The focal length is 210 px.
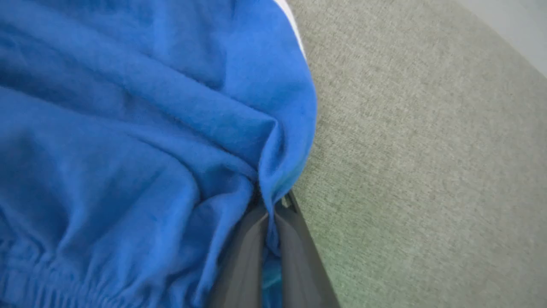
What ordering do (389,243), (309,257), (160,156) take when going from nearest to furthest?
(309,257)
(160,156)
(389,243)

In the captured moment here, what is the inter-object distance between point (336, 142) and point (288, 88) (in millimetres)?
40

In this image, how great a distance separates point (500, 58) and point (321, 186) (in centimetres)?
20.2

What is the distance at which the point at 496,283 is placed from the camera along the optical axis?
0.403 feet

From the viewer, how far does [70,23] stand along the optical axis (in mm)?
77

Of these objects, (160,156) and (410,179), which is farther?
(410,179)

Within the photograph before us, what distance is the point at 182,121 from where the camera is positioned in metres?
0.09

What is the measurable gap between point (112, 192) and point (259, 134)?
0.06 metres

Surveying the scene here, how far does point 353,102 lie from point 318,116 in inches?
0.97

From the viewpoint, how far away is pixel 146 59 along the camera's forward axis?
0.270 feet

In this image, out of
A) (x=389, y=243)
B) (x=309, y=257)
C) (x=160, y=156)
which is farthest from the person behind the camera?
(x=389, y=243)

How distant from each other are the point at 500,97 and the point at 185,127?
224 millimetres

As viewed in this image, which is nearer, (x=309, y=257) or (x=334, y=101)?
(x=309, y=257)

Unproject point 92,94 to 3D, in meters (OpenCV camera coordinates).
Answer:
(-0.071, -0.023, 0.080)

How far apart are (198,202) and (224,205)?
0.49 inches

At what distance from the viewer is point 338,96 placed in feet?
0.38

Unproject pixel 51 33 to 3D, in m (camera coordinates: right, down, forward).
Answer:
(-0.083, -0.045, 0.073)

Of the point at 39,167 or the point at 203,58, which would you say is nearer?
the point at 39,167

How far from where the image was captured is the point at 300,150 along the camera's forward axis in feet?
0.27

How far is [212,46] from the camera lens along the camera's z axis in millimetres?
96

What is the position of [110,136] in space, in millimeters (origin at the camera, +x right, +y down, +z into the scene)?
(-59, -6, 76)

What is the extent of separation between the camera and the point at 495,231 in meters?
0.13

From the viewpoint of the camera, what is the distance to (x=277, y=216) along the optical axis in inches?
2.89
